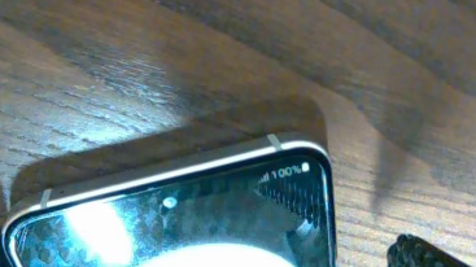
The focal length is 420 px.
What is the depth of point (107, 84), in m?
0.085
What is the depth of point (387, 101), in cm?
9.7
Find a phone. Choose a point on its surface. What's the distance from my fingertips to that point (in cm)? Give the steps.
Where the fingertips would meet: at (197, 260), depth ≈ 9.5 cm
Phone: at (177, 252), depth ≈ 9.4 cm
Forward = object depth - fingertip depth = 9.4 - 9.5 = -0.1 cm
Right of the fingertips ≈ -0.5 cm
Down from the fingertips ≈ -0.2 cm
Straight-line distance = √(forward² + right² + down²) = √((-0.1)² + (-0.5)² + (-0.2)²) = 0.5 cm
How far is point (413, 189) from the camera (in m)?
0.108
